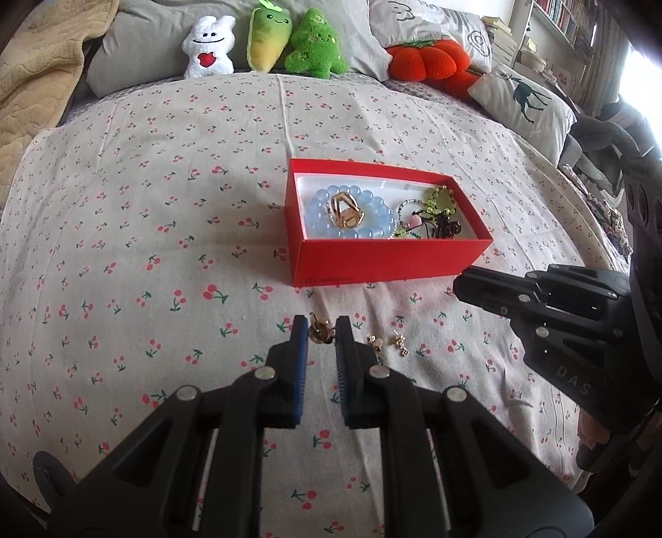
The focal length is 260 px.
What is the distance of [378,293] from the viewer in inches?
8.06

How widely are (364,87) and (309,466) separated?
552 millimetres

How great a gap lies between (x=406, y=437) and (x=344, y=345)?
1.97 inches

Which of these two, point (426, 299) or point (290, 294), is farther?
point (426, 299)

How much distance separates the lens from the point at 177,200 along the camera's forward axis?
0.727ft

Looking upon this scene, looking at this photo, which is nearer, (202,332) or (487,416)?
(487,416)

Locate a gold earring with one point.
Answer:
(320, 332)

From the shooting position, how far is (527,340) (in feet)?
0.27

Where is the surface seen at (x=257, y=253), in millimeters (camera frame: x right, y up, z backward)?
(-51, 6, -201)

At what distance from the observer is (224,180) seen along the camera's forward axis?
24.1 centimetres

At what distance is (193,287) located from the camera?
0.558ft

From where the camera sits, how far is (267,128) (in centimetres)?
31.5

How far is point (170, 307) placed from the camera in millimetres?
158

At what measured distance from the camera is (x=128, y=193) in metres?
0.22

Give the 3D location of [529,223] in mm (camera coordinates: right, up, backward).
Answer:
(358, 63, -321)

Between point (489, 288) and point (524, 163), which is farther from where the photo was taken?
point (524, 163)

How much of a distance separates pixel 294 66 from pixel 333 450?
660 mm

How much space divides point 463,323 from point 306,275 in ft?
0.48
